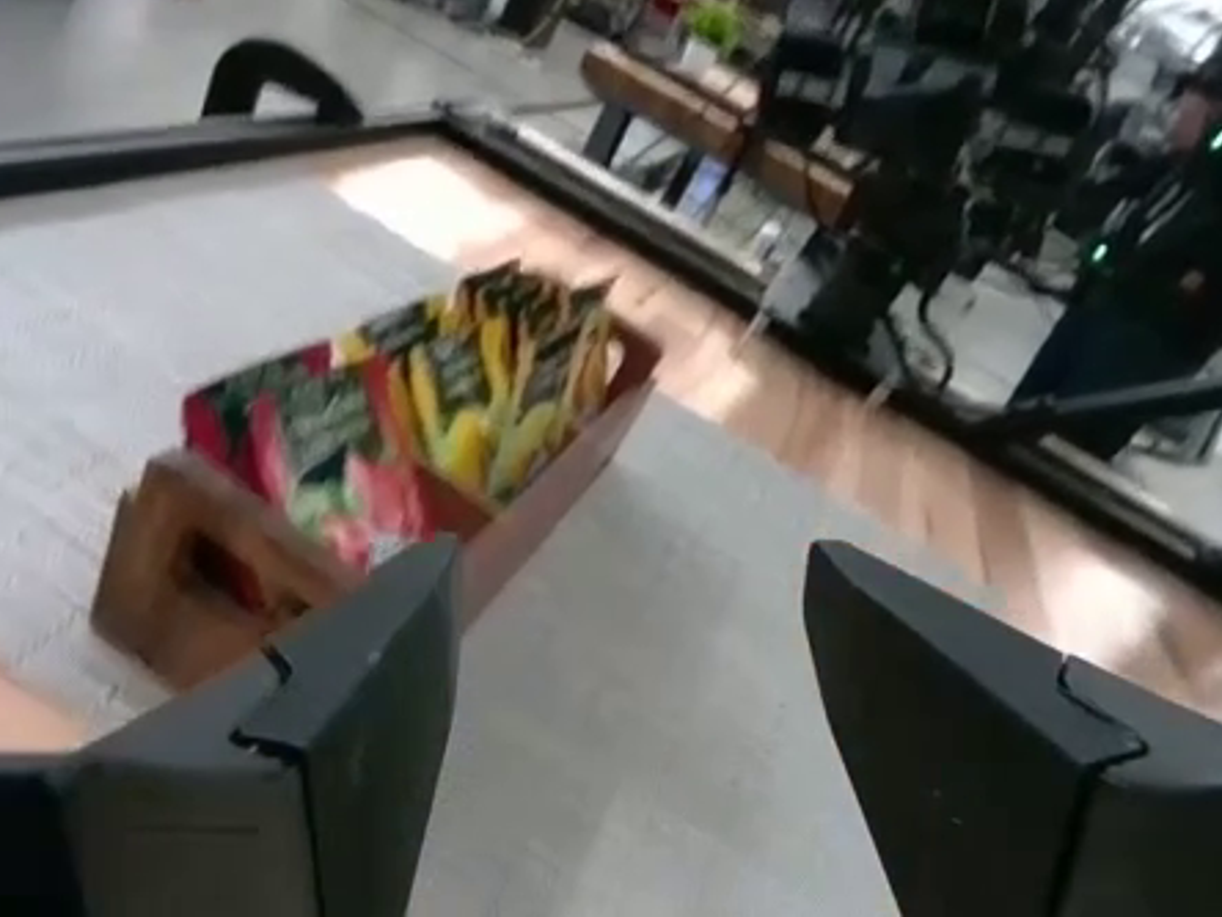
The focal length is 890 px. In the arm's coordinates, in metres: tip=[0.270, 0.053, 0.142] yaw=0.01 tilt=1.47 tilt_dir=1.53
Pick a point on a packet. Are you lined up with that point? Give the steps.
Packet: at (326, 430)
Spot straight below the gripper: below the image
Gap right in the image ≈ -0.052 m
Gap up in the image ≈ 0.125 m
Image right, in the arm's axes = (cos(yaw), sin(yaw)) = (cos(0.01), sin(0.01)) = (1.000, 0.010)
Image up, in the arm's axes = (-sin(yaw), cos(yaw)) = (-0.010, 1.000)
Move = gap right × image right + gap up × image up = -0.052 × (1.000, 0.010) + 0.125 × (-0.010, 1.000) = (-0.053, 0.124) m
Target = tip + move = (0.270, 0.053) + (-0.053, 0.124) = (0.217, 0.177) m
Distance to move = √((-0.053)² + 0.124²) = 0.135 m
Lined up (within 0.02 m)? 0.135 ≥ 0.02, so no
